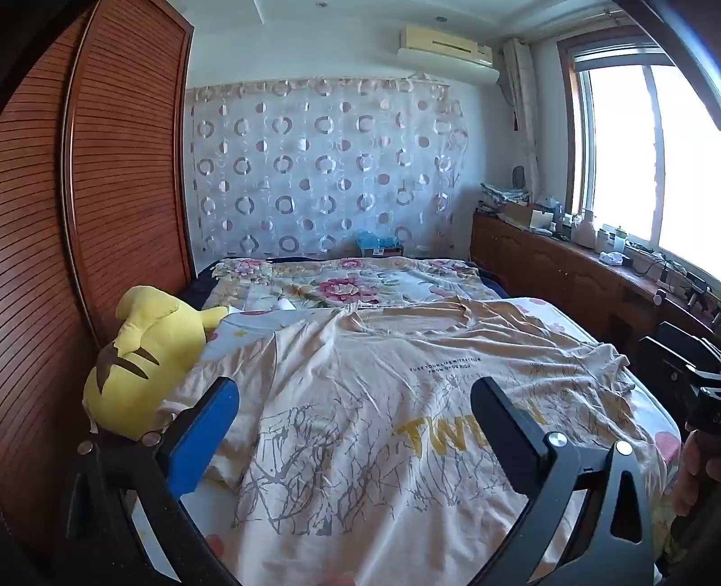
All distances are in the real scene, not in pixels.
Prompt: Determine the distance from the spot at (x=324, y=311) to the spot at (x=278, y=72). Write numbers in words.
Response: two hundred one centimetres

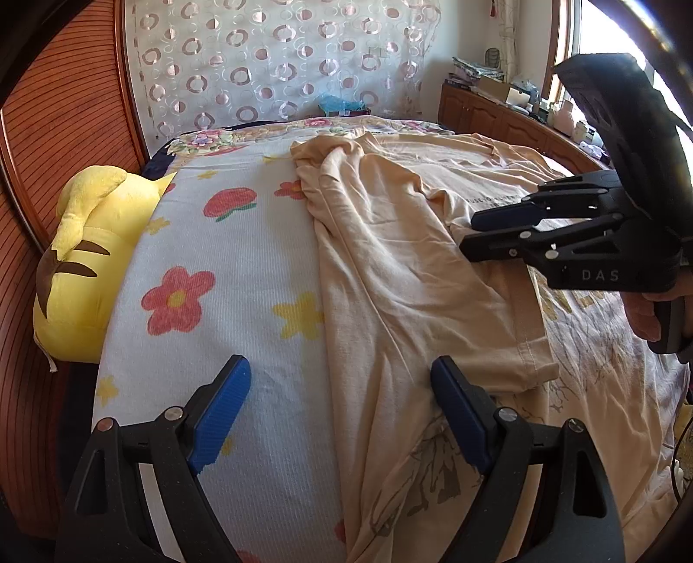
Prompt: Determine the distance from the spot at (x=350, y=218) to the spot at (x=295, y=153). Write numbers in words.
Response: thirteen centimetres

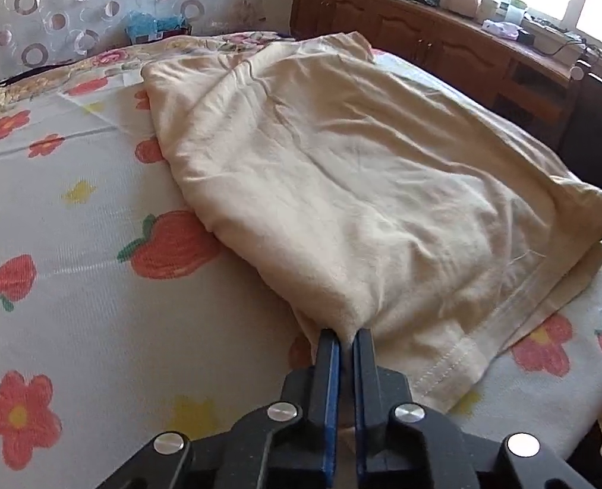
Prompt: Determine the distance from the spot at (x=577, y=441) to the spot at (x=389, y=129). Write numbers in words.
Response: twenty-two centimetres

